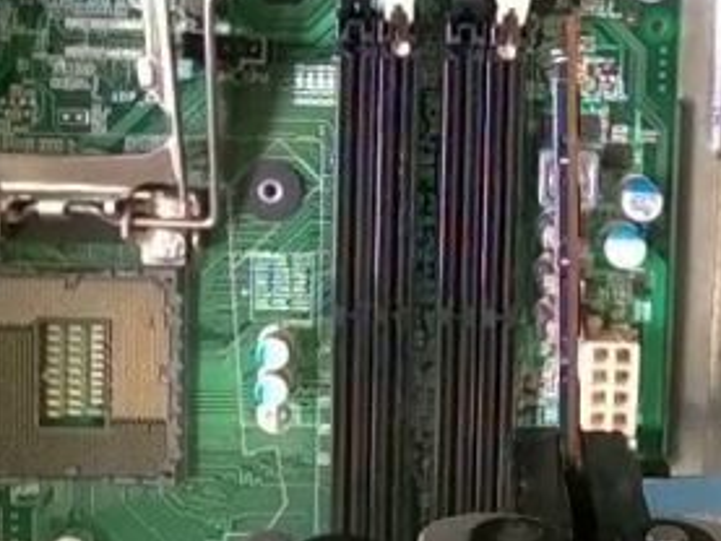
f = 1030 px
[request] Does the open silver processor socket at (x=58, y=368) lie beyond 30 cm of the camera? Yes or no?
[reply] no
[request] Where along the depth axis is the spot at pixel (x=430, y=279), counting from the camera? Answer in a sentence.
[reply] Looking through the camera, the spot at pixel (x=430, y=279) is about 20.4 cm away.
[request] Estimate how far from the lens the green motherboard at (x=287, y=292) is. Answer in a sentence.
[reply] Relative to the camera, the green motherboard at (x=287, y=292) sits at a depth of 21.1 cm.
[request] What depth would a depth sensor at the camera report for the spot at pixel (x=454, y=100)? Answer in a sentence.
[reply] The depth of the spot at pixel (x=454, y=100) is 19.6 cm.
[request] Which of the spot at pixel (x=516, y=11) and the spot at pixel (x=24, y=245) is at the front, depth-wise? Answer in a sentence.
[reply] Comparing how far the spot at pixel (x=516, y=11) and the spot at pixel (x=24, y=245) are from the camera, the nearer is the spot at pixel (x=516, y=11).
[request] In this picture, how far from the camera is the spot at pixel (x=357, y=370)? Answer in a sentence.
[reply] The distance from the camera to the spot at pixel (x=357, y=370) is 20.7 cm.
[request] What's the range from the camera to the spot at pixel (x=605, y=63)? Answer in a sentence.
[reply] The scene depth at the spot at pixel (x=605, y=63) is 19.8 cm.
